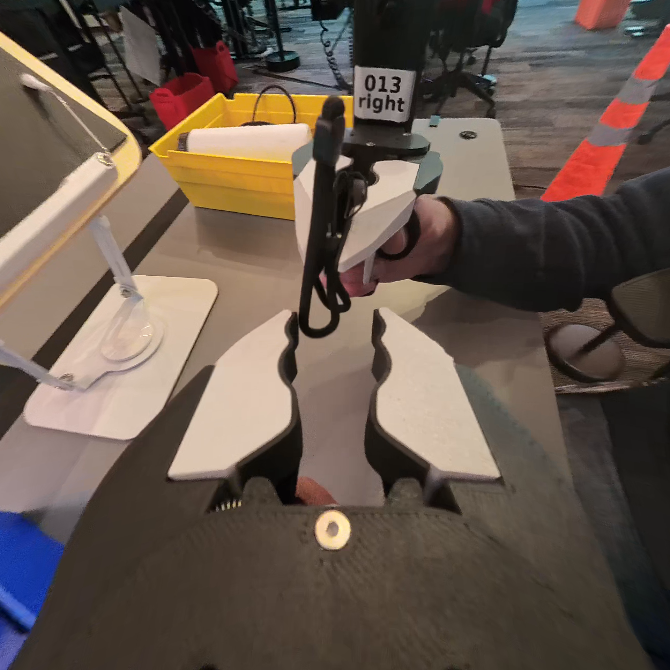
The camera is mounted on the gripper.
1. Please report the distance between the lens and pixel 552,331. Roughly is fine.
In camera coordinates, pixel 552,331 has a depth of 1.08 m.
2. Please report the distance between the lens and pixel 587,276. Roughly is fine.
In camera coordinates, pixel 587,276 has a depth of 0.29 m.
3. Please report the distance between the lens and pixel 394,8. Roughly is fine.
In camera coordinates, pixel 394,8 has a depth of 0.15 m.
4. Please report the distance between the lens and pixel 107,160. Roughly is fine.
In camera coordinates, pixel 107,160 has a depth of 0.26 m.
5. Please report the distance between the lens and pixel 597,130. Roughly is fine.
In camera coordinates, pixel 597,130 has a depth of 1.00 m.
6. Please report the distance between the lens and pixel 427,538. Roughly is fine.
In camera coordinates, pixel 427,538 has a depth of 0.05 m.
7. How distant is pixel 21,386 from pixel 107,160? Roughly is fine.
The estimated distance from pixel 21,386 to pixel 107,160 is 0.30 m.
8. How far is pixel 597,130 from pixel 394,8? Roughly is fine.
Pixel 597,130 and pixel 394,8 sit about 1.35 m from each other.
